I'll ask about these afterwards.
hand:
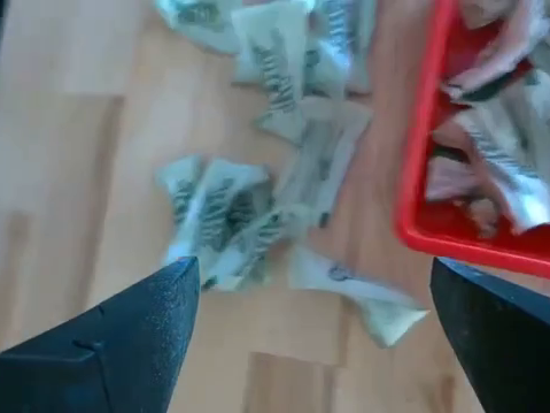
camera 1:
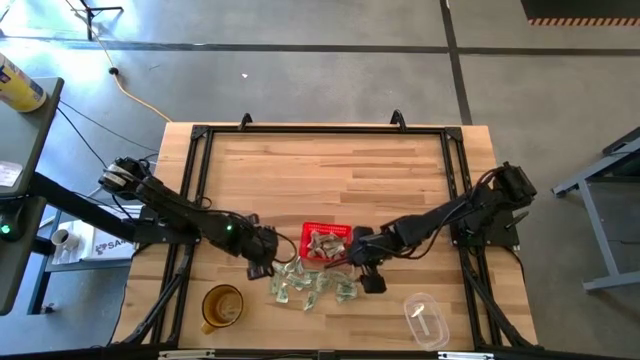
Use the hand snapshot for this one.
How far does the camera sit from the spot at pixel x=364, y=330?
163 mm
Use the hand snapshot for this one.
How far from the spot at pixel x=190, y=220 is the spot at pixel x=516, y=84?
155 mm
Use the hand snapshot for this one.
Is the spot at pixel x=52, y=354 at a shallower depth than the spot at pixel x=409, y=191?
yes
